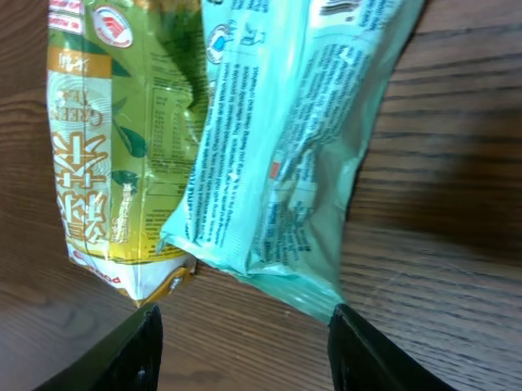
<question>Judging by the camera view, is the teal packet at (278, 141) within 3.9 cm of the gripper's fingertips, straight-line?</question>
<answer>no</answer>
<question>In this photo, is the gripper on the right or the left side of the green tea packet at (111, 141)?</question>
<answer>right</answer>
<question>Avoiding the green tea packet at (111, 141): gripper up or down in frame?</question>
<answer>down</answer>
